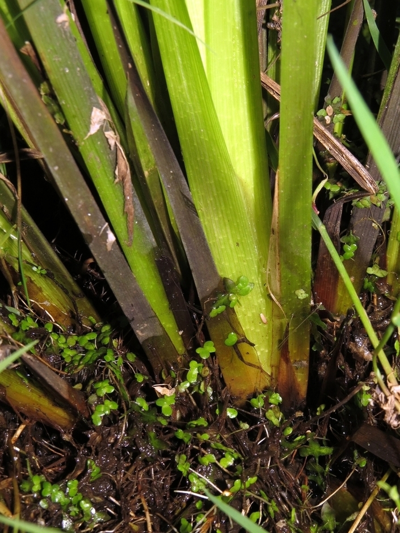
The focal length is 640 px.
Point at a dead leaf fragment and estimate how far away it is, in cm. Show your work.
Location: (125, 181)
Opposite edges: (112, 131), (130, 244)
Size in the image = sqrt((130 - 112)**2 + (244 - 131)**2) = 114 px
Real size ~ 4.7 cm
Distance from the camera = focal length * real size / size in the image = 640 * 4.7 / 114 = 26.4 cm
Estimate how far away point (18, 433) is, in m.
0.315
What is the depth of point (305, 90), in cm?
24.6
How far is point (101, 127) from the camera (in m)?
0.250
